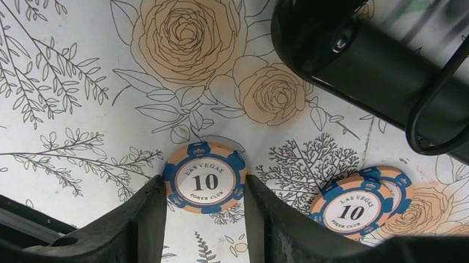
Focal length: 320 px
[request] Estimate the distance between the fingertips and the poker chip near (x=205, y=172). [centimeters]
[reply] around 0.7 cm
